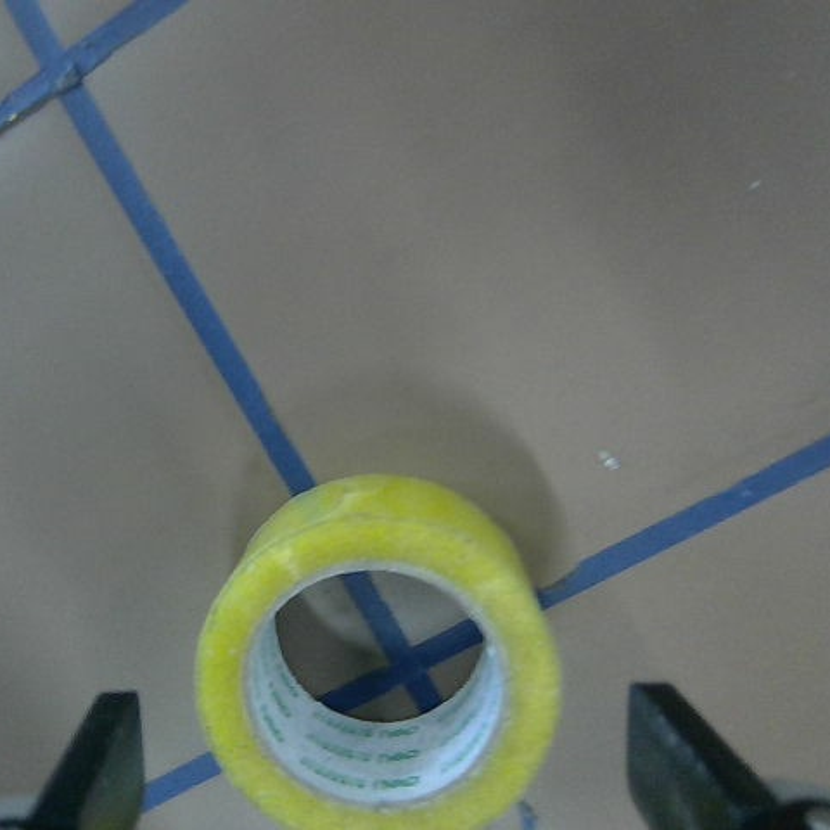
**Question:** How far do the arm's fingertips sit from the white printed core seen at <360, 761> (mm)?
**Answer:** roughly 131mm

